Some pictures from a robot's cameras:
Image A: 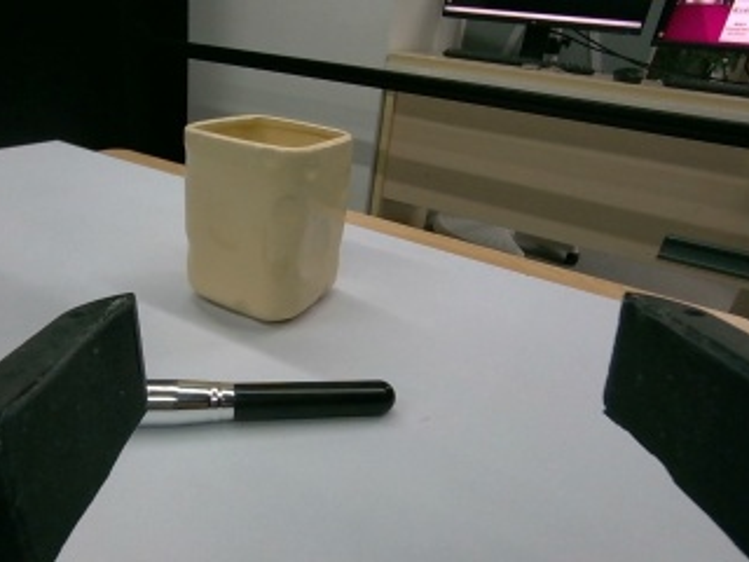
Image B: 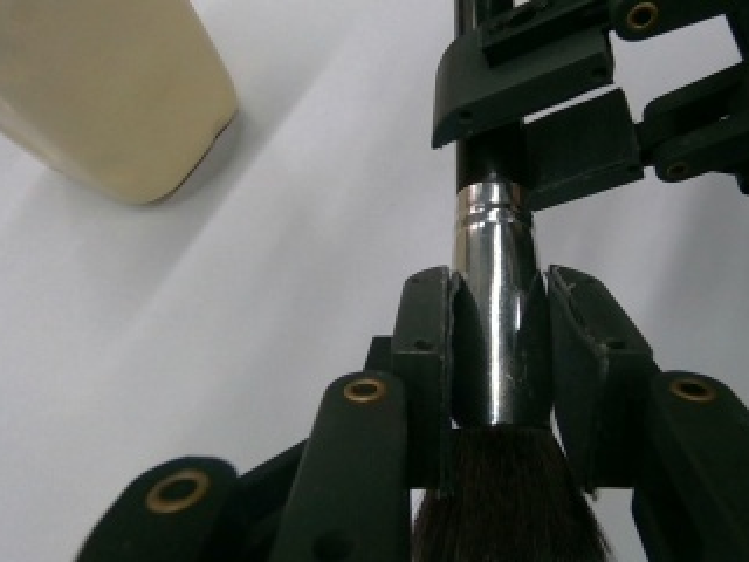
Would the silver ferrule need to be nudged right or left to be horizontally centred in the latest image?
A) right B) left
B
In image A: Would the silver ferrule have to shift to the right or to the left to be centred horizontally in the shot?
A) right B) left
A
